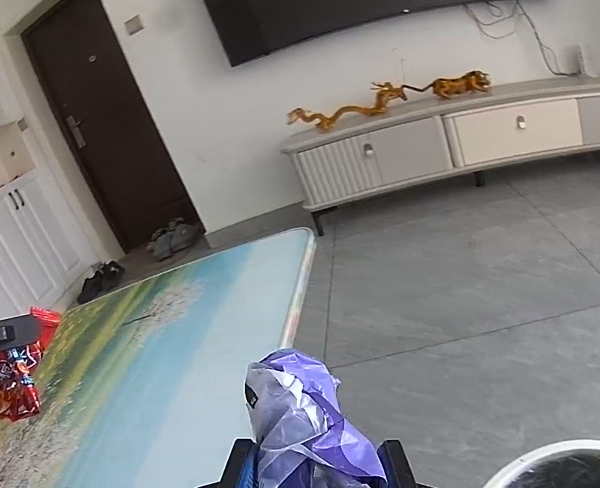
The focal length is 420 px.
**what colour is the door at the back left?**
dark brown

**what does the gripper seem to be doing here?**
It seems to be taking a crumpled wrapper to the bin to throw it away.

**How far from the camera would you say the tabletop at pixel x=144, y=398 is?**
Roughly 34 cm

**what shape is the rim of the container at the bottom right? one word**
Round

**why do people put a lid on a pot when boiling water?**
so it heats up faster

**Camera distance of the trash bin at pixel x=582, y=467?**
Roughly 32 cm

